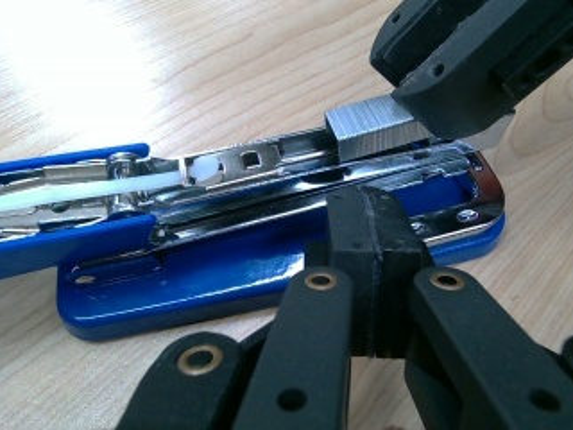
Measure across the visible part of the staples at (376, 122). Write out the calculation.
Real size ≈ 1.4 cm
Edges: (369, 98), (384, 150)
Apparent size = √((384 − 369)² + (150 − 98)²) = 54 px
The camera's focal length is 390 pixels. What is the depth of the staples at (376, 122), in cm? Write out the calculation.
Depth = focal length × real size / apparent size = 390 × 1.4 / 54 = 10.1 cm
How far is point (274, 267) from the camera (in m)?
0.108
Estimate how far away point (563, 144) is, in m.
0.158
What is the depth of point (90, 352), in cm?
10.1
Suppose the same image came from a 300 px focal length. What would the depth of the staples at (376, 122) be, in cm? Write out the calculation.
Depth = focal length × real size / apparent size = 300 × 1.4 / 54 = 7.8 cm
